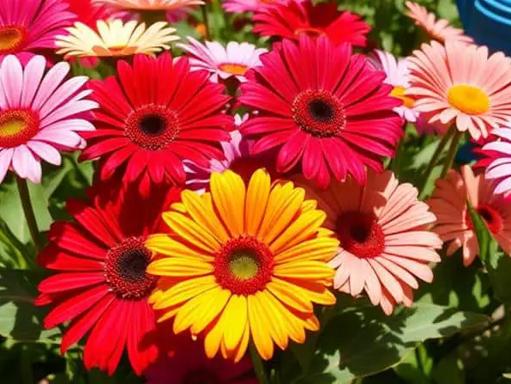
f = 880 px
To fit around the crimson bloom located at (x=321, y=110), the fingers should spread 89 mm.
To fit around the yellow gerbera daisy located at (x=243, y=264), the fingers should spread 93 mm.
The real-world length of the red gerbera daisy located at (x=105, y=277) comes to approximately 94 mm.
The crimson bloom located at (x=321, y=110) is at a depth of 486 mm.
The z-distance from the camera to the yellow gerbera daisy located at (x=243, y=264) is 438 mm.
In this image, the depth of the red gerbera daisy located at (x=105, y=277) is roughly 464 mm.
